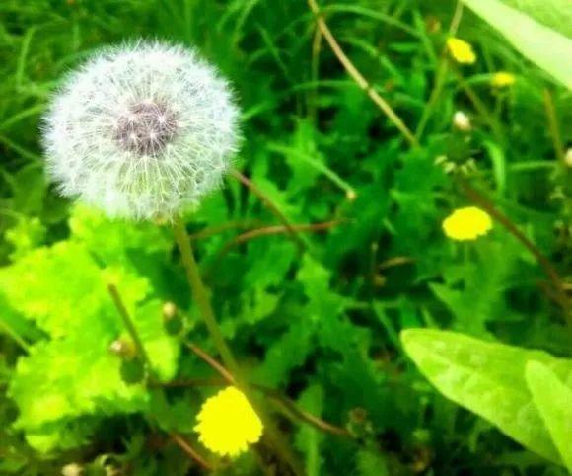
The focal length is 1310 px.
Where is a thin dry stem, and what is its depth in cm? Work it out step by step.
Pixel: (268, 204)
Edge pixels: (235, 169), (305, 246)
Apparent size = √((305 - 235)² + (246 - 169)²) = 104 px
Actual size ≈ 3.7 cm
Distance from the camera = focal length × actual size / apparent size = 1310 × 3.7 / 104 = 46.6 cm
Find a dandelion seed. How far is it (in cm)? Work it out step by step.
Pixel: (140, 130)
Edge pixels: (47, 152), (235, 109)
Apparent size = √((235 - 47)² + (152 - 109)²) = 193 px
Actual size ≈ 5.1 cm
Distance from the camera = focal length × actual size / apparent size = 1310 × 5.1 / 193 = 34.6 cm
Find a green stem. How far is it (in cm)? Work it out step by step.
Pixel: (202, 294)
Edge pixels: (175, 219), (234, 373)
Apparent size = √((234 - 175)² + (373 - 219)²) = 165 px
Actual size ≈ 4.4 cm
Distance from the camera = focal length × actual size / apparent size = 1310 × 4.4 / 165 = 34.9 cm
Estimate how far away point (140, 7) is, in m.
0.576
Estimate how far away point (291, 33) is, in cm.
56.8
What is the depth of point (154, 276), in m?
0.456
